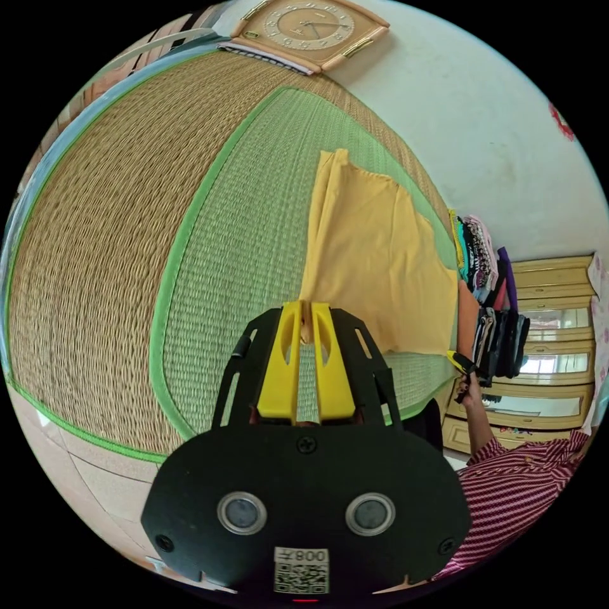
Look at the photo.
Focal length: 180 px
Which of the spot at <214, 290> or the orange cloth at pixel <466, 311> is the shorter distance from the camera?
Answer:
That would be the spot at <214, 290>.
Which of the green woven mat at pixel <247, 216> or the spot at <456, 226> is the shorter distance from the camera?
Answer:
That would be the green woven mat at pixel <247, 216>.
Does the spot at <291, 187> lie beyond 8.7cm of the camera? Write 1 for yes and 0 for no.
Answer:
1
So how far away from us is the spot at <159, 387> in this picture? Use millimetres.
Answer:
That's 114mm.
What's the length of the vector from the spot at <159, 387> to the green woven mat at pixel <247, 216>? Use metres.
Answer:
About 0.185m, straight-line.
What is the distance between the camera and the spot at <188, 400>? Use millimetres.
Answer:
127mm.
